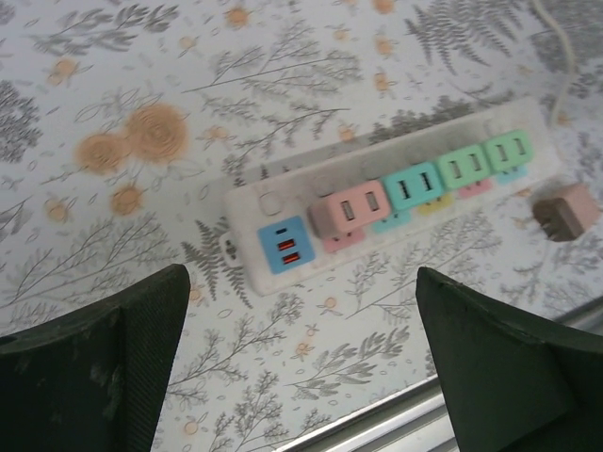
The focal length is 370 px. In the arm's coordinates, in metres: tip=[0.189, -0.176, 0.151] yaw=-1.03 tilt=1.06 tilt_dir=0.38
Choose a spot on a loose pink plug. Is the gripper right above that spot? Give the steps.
Loose pink plug: at (564, 213)
Going straight down, the gripper lands at: (258, 280)
Error right in the image ≈ 0.281 m
Error up in the image ≈ 0.064 m
Image right, in the arm's axes = (cos(yaw), sin(yaw)) = (cos(-1.03), sin(-1.03)) = (0.515, -0.857)
Image up, in the arm's axes = (-sin(yaw), cos(yaw)) = (0.857, 0.515)
Move = error right × image right + error up × image up = 0.281 × (0.515, -0.857) + 0.064 × (0.857, 0.515) = (0.200, -0.208) m
Goal = tip + move = (0.189, -0.176) + (0.200, -0.208) = (0.389, -0.384) m
Distance to move = √(0.200² + (-0.208)²) = 0.289 m
Lined up (within 0.02 m)? 0.289 ≥ 0.02, so no
